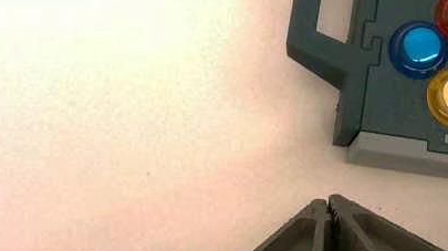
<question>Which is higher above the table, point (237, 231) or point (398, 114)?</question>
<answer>point (398, 114)</answer>
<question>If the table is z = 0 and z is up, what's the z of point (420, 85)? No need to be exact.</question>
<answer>87 mm</answer>
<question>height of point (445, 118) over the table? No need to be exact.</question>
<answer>89 mm</answer>
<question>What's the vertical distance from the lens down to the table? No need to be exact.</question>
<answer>343 mm</answer>
